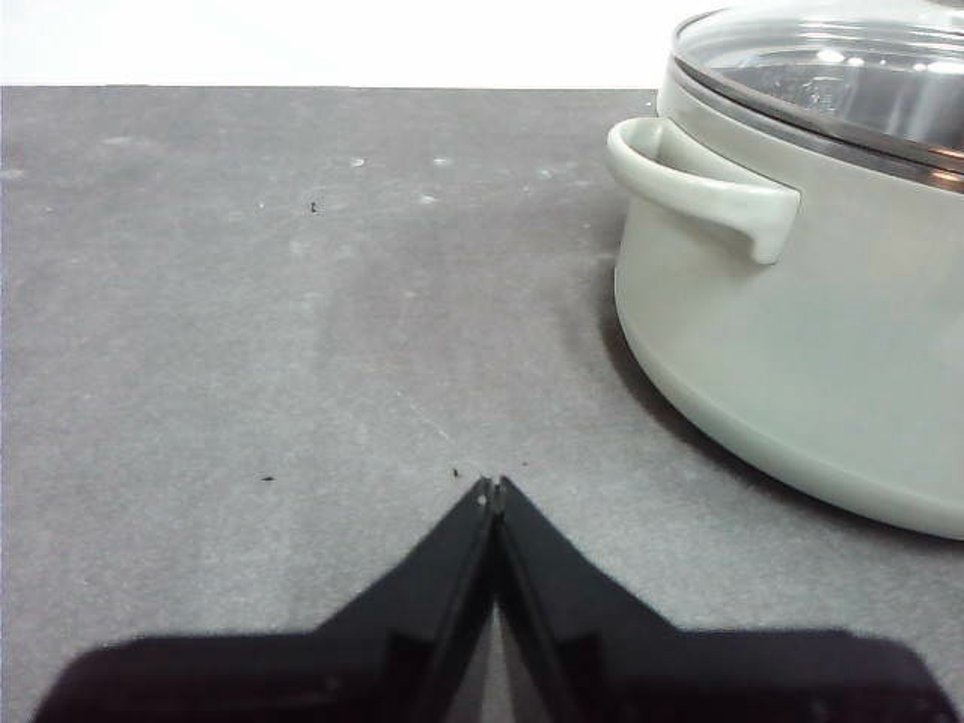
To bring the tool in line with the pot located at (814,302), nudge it right.
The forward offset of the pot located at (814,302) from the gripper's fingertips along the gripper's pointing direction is 89 millimetres.
